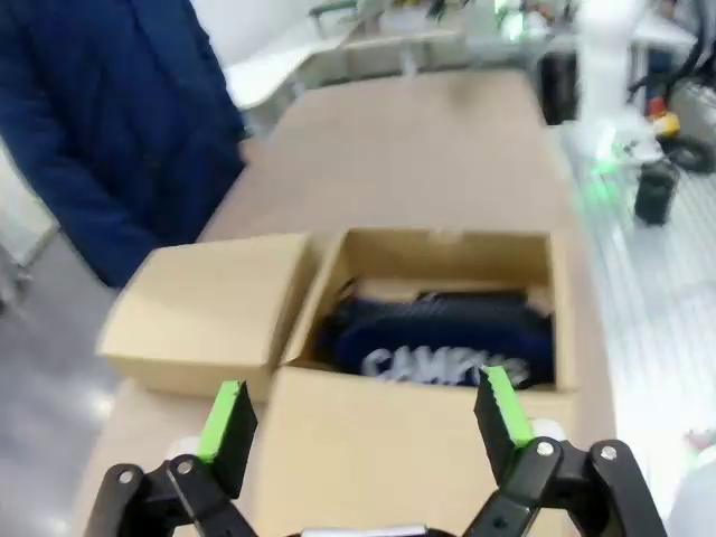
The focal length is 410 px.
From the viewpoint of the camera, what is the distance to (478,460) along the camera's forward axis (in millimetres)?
258

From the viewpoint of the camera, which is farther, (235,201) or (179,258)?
(235,201)

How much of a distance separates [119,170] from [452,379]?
627mm

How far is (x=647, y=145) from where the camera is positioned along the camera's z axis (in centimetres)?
72.1

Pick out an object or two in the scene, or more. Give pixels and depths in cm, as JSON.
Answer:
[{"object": "pouch", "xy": [449, 339], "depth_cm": 34.4}, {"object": "box", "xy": [425, 252], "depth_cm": 45.7}]

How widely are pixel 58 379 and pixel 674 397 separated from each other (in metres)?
2.92

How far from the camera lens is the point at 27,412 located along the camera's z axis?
1.93m

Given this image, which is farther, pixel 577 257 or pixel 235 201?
pixel 235 201

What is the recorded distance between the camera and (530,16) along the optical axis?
5.327 feet

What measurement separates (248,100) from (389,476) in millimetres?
1171

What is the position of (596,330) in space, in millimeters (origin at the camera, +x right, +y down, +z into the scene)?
(253, 59, 376)

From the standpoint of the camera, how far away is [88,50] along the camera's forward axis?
484 mm

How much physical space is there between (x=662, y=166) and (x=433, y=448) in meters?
0.70

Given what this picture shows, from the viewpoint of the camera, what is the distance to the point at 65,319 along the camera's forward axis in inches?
96.70

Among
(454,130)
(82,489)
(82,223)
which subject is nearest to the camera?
(82,489)

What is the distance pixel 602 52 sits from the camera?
23.83 inches

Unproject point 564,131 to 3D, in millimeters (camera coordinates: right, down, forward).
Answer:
(516, -357, 881)

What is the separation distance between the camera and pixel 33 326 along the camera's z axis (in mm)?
2526
